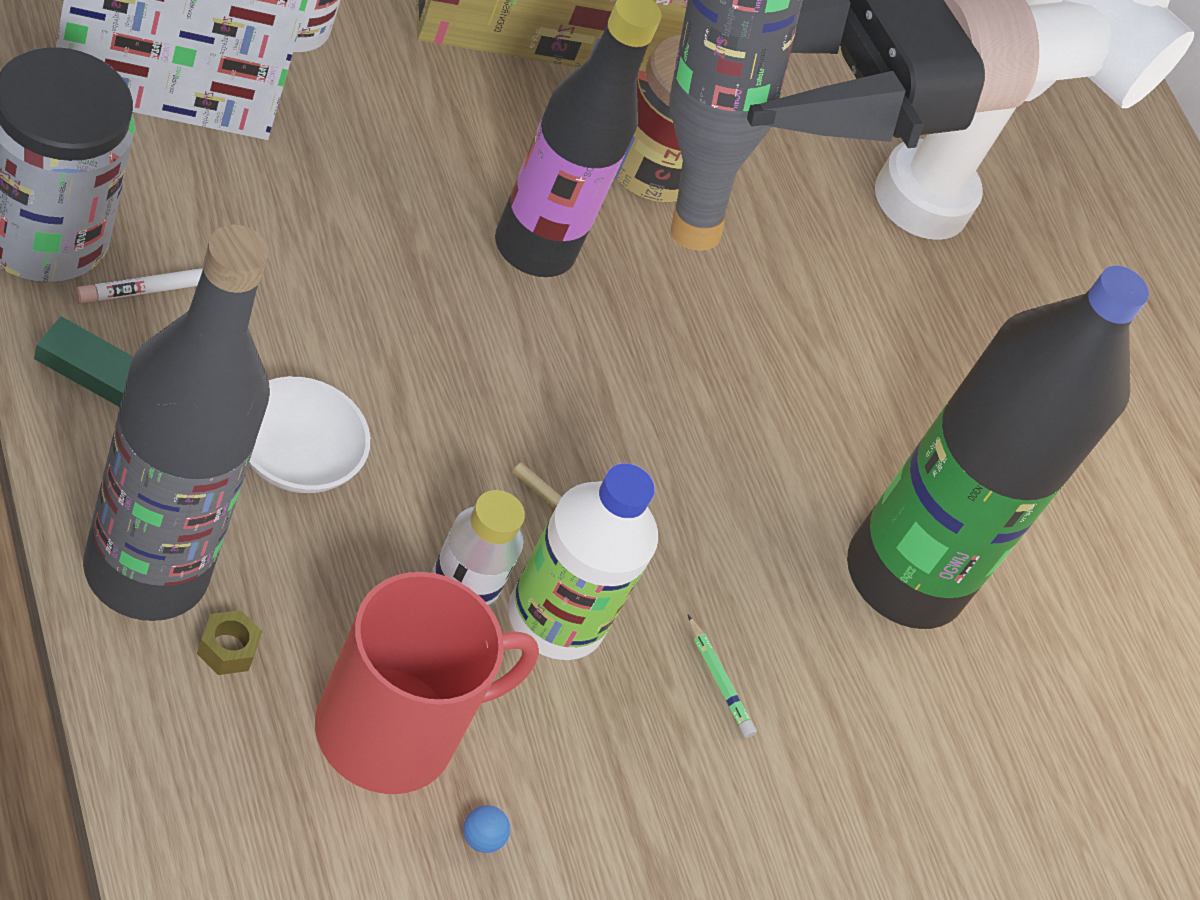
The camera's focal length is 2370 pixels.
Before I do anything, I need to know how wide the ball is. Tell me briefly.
Best guess: 0.03m.
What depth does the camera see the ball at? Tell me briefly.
Roughly 1.35m.
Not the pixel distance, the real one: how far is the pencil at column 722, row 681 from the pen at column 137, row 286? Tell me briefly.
The distance is about 0.45m.
